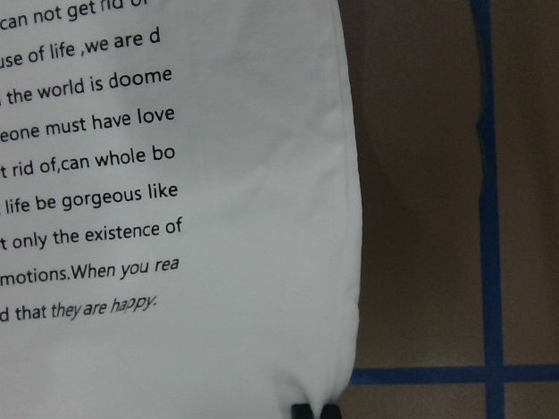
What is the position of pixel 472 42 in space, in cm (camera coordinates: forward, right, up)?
(21.7, 10.2, 8.8)

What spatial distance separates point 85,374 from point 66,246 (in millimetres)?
70

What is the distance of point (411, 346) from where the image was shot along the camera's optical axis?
23.5 cm

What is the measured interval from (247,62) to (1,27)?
0.14 meters

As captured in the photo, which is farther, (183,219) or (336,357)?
(183,219)

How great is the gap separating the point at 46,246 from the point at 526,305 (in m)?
0.26

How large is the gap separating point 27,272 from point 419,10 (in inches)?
10.03

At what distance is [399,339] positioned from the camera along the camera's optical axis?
0.24 meters

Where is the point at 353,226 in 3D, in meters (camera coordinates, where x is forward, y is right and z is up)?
(0.201, 0.036, -0.008)

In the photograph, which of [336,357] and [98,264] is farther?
[98,264]

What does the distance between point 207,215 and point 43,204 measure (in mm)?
90

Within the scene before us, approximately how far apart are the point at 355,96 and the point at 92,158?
0.14m

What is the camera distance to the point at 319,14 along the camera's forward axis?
202 millimetres

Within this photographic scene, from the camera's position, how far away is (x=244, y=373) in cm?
20.5

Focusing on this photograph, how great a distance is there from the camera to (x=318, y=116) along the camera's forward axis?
20.4 cm

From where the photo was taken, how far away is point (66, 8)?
21.3 centimetres

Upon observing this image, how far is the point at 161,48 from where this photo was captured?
0.686ft

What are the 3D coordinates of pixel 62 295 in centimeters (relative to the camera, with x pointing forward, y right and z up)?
(22.3, -11.7, -4.6)

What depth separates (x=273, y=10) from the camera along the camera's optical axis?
204 mm

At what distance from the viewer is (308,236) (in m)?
0.21

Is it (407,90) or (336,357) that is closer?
(336,357)
